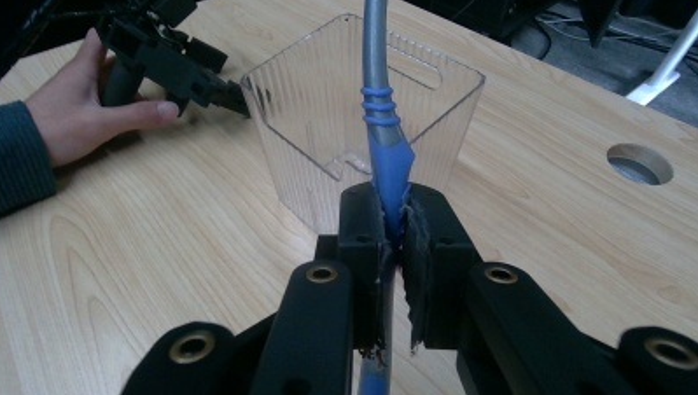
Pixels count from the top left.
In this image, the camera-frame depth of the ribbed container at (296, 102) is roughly 26.1 cm.
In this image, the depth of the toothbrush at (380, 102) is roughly 9.5 cm.
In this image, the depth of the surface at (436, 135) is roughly 19.0 cm.
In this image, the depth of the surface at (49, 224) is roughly 28.7 cm.
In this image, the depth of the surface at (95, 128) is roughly 30.1 cm.
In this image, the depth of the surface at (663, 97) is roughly 135.9 cm.
